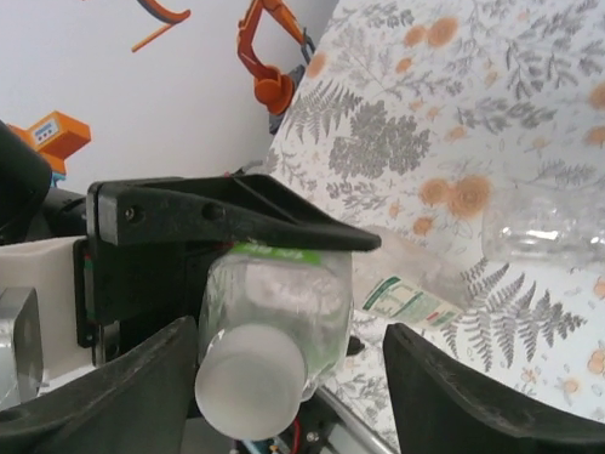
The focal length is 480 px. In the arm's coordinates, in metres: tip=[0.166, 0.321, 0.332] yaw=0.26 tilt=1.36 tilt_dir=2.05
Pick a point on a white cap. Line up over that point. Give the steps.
White cap: pixel (250, 386)
Where the gripper would land: (600, 410)
Error right in the picture ~ -0.023 m
Error up in the picture ~ -0.015 m (measured parallel to the ground, though from here the point appears above the landing spot)
Picture right, in the arm's axes = (cos(yaw), sin(yaw)) = (cos(0.26), sin(0.26)) = (0.966, 0.257)
Picture up, in the arm's axes = (-sin(yaw), cos(yaw)) = (-0.257, 0.966)
Move = error right * picture right + error up * picture up = -0.023 * (0.966, 0.257) + (-0.015) * (-0.257, 0.966) = (-0.018, -0.020) m
Target = tip + move = (0.166, 0.321) + (-0.018, -0.020) = (0.148, 0.301) m
Length of the move = sqrt((-0.018)**2 + (-0.020)**2) = 0.027 m
Lined up before the move (within 0.02 m)? 0.027 >= 0.02, so no
